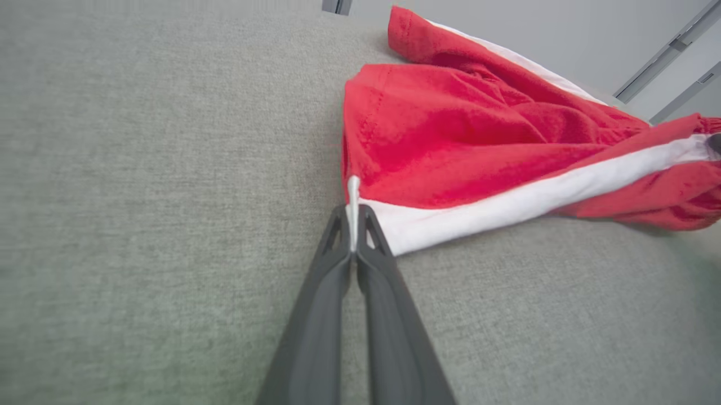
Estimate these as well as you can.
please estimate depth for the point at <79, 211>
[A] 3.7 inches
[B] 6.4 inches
A

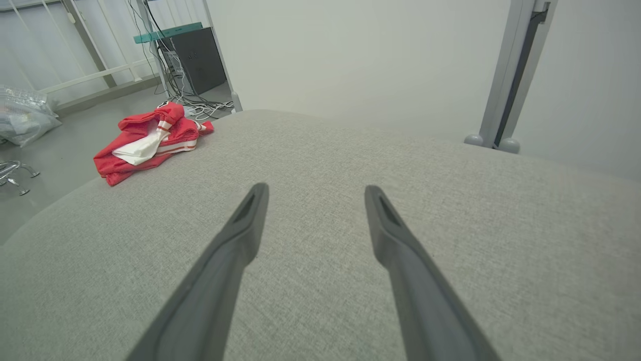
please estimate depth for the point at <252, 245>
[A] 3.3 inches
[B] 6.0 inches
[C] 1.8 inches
A

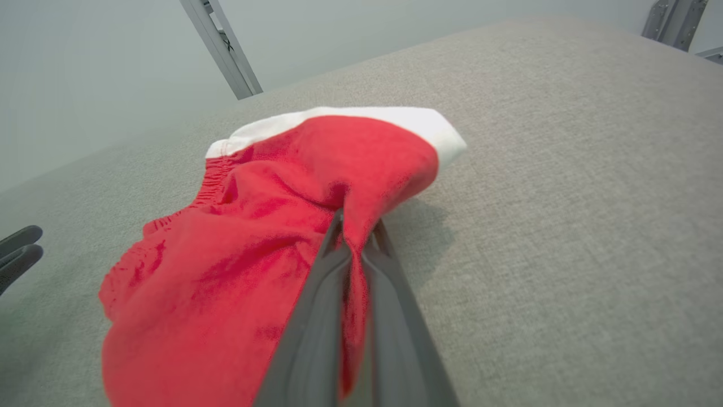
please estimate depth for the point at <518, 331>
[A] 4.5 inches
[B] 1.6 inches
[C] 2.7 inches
A

